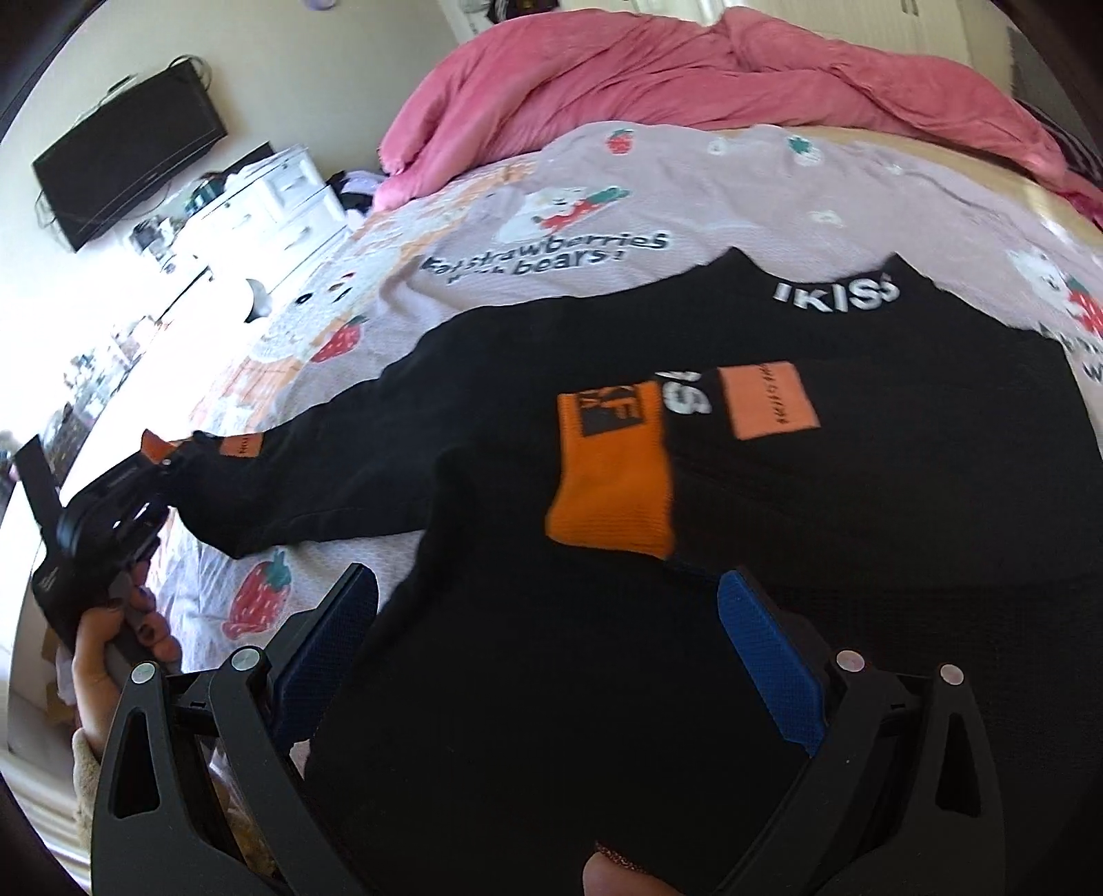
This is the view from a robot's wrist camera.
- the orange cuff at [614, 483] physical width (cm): 4.9
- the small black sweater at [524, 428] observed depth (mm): 212
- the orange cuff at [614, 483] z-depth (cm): 17.9
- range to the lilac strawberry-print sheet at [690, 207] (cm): 32.8
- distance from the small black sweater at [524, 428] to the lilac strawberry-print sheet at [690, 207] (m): 0.282
